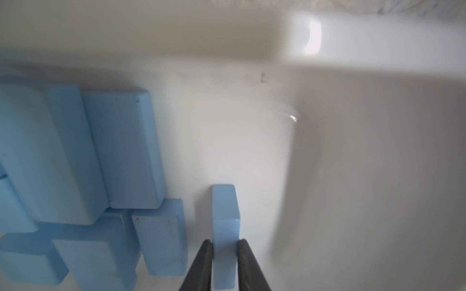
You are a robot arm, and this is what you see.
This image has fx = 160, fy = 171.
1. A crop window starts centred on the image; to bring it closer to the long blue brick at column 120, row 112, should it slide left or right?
left
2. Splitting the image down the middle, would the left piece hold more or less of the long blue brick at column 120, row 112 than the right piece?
more
